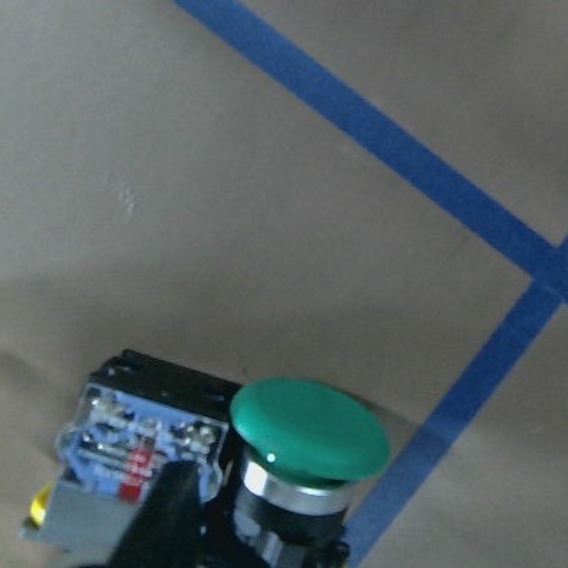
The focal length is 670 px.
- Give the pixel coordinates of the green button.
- (308, 435)
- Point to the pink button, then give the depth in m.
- I can't tell, because I don't see any pink button.
